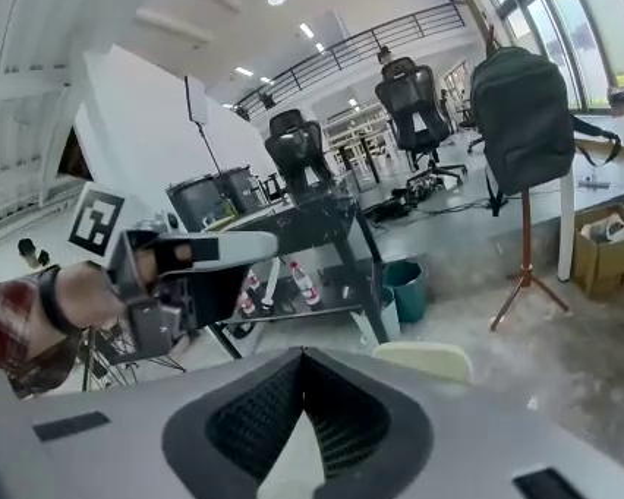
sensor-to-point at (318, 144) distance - 185 cm
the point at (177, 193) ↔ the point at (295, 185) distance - 108 cm
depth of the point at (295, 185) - 199 cm
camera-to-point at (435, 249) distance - 115 cm
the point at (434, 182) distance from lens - 194 cm
